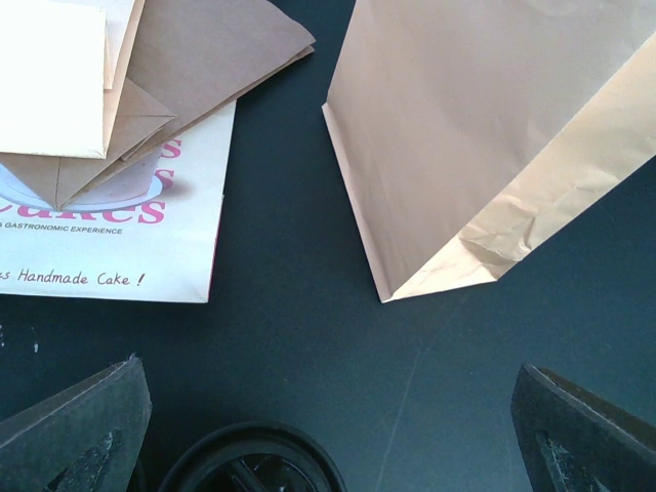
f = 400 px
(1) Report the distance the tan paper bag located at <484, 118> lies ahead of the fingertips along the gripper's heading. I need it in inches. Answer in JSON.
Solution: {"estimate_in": 5}
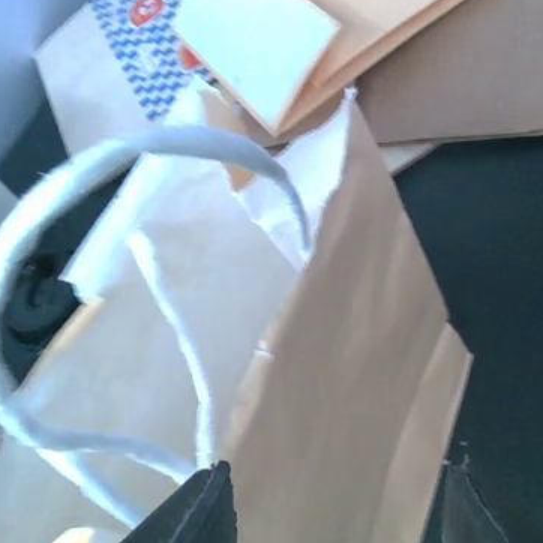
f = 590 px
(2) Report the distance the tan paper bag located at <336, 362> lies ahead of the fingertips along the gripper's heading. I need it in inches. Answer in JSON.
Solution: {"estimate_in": 5}
